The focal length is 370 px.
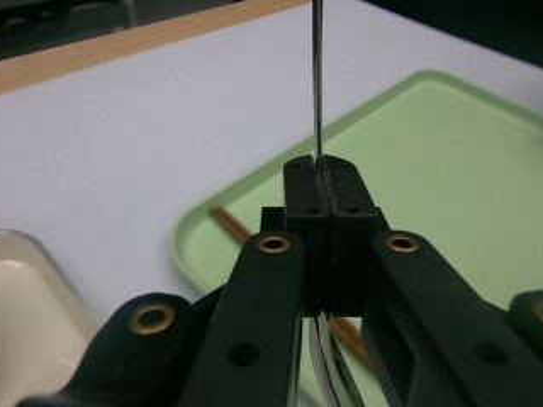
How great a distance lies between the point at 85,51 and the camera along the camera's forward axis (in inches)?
17.07

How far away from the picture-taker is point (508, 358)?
0.158 ft

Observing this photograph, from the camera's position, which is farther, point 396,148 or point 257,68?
point 257,68

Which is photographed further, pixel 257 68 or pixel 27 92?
pixel 257 68

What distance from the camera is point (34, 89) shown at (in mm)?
339

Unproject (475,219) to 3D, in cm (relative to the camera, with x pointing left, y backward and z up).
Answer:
(-15.4, -26.8, -1.2)

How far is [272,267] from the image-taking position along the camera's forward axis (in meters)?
0.07

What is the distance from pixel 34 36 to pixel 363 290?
2158mm

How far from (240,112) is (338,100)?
4.05 inches

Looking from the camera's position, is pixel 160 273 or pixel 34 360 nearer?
pixel 34 360

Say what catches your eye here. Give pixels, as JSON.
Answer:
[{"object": "thin metal utensil handle", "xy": [318, 77]}]

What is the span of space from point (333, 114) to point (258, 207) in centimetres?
14.7

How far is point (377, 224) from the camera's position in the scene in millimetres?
83

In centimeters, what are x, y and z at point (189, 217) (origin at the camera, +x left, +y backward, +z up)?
(5.2, -23.6, -0.9)

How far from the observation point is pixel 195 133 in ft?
1.03

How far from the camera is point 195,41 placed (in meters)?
0.44

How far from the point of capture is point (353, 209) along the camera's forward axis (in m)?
0.09

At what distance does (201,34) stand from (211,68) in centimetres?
12.2
